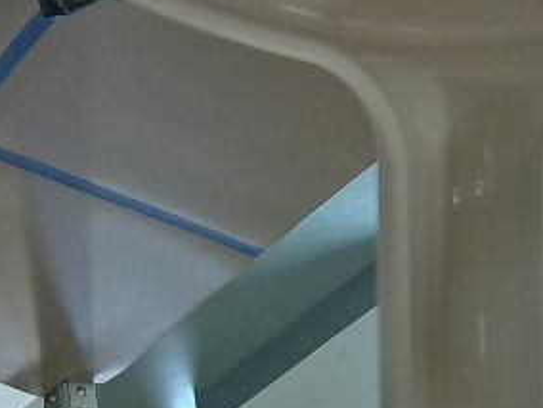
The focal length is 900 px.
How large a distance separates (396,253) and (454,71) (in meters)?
0.04

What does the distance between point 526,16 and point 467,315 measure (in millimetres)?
88

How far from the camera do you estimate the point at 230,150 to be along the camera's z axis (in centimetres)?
60.0

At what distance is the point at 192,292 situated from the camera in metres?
0.72

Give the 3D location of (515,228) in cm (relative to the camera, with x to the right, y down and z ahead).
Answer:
(4.1, 0.4, 14.7)

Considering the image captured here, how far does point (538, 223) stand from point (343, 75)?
4.3 centimetres

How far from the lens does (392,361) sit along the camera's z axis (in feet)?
0.48

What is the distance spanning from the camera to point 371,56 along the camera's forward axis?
0.16 metres

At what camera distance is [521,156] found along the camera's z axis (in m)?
0.15

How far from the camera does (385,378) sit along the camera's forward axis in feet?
0.49

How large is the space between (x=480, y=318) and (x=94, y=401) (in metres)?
0.69

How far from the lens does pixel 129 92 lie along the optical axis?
54.7cm

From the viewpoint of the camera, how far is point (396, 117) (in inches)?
6.12

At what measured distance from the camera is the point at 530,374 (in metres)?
0.14

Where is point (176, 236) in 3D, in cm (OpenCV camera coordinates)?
(-6.7, 2.4, 65.8)

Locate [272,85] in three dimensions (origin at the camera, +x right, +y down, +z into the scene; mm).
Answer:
(1, -72, 561)

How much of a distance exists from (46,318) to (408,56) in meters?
0.59

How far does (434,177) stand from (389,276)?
1.9 centimetres
